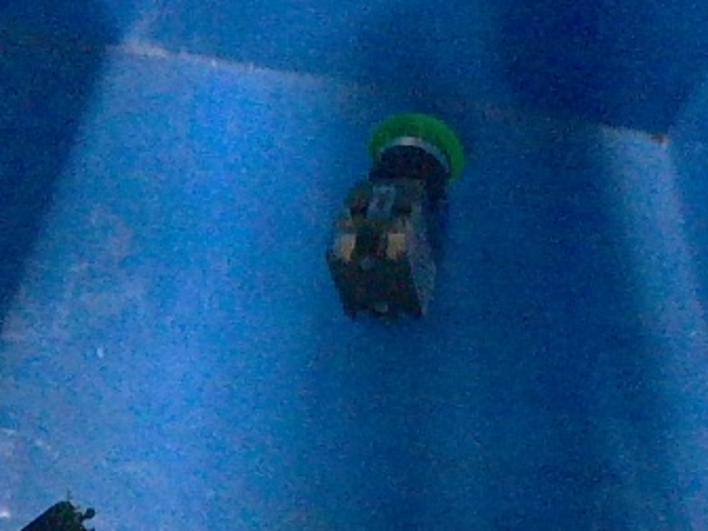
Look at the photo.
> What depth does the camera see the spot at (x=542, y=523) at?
~280 mm
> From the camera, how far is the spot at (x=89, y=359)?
~292 mm
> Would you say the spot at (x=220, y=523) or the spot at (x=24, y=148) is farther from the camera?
the spot at (x=24, y=148)
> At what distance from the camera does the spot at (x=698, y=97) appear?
~381 mm
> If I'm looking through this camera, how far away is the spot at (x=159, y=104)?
~365 mm
